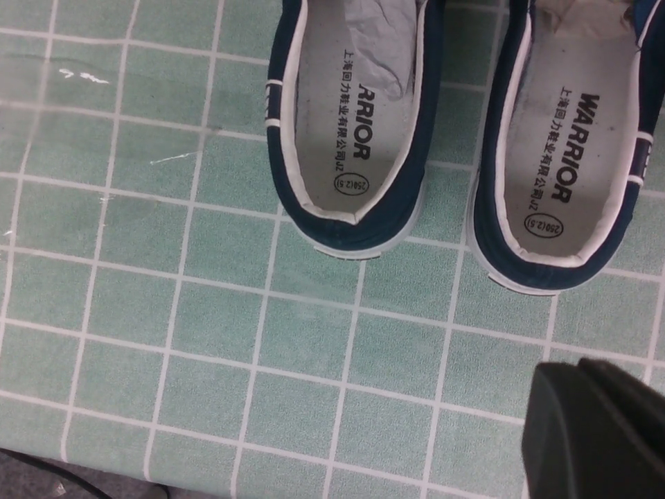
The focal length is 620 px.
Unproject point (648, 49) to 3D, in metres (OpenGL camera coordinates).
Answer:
(0.125, 0.079, -0.250)

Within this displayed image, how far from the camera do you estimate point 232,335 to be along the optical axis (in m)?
0.332

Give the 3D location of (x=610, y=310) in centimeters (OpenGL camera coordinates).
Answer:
(13.5, -3.0, -30.6)

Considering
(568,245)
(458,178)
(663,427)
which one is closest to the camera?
(663,427)

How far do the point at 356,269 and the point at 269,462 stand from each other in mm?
111

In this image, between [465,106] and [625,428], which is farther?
[465,106]

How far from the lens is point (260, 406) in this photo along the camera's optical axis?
32.8cm

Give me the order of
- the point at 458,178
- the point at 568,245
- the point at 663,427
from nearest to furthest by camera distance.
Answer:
1. the point at 663,427
2. the point at 568,245
3. the point at 458,178

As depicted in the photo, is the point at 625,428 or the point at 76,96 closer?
the point at 625,428

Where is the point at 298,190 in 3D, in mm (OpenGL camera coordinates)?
(-14, 24, -256)

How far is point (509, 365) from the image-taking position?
0.312 meters

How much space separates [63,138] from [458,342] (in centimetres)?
24.3

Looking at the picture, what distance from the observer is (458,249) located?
1.047 feet

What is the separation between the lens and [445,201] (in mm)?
320

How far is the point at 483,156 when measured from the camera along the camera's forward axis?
0.841ft

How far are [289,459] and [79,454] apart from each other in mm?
117

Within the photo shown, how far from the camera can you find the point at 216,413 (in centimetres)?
33.1

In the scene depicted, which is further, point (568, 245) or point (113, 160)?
point (113, 160)

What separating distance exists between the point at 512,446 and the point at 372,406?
0.233 ft

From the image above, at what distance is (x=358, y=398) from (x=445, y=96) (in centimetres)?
16.2

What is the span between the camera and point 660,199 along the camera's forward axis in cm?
30.5

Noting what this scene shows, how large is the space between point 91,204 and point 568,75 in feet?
0.838

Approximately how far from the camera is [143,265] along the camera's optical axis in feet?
1.122
